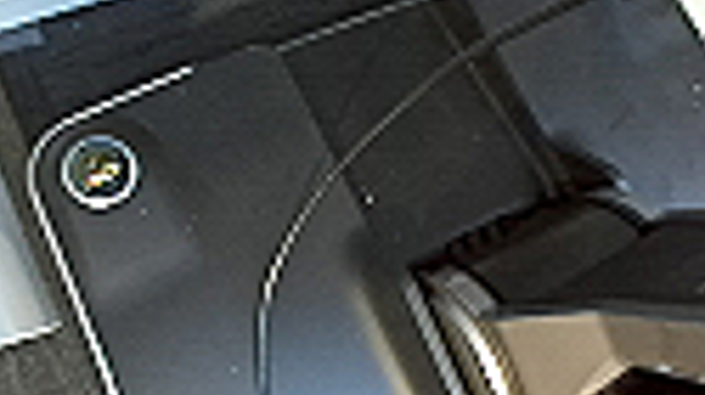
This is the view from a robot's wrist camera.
Can you tell how far the small round emblem seen at (104, 172) is from the camera?
[A] 380 mm [B] 200 mm [C] 721 mm [D] 105 mm
[A]
By what amount is pixel (685, 121) deeper than pixel (279, 121)?
[A] 53 mm [B] 78 mm [C] 36 mm
[B]
Say how far the small round emblem seen at (104, 172) is from pixel (172, 375).
[A] 47 mm [B] 160 mm [C] 294 mm [D] 87 mm
[B]
Next: pixel (205, 155) or pixel (702, 251), which is closer to the camera?
[A] pixel (702, 251) [B] pixel (205, 155)
[A]
From the camera's viewpoint, is pixel (172, 375) closer in than pixel (172, 19)?
[A] No [B] Yes
[B]
How much distance separates the camera from pixel (36, 25)?
[A] 654 mm [B] 1215 mm
[A]
Let me check the distance from pixel (205, 155) to pixel (36, 25).
[A] 196 mm [B] 415 mm [C] 285 mm
[B]
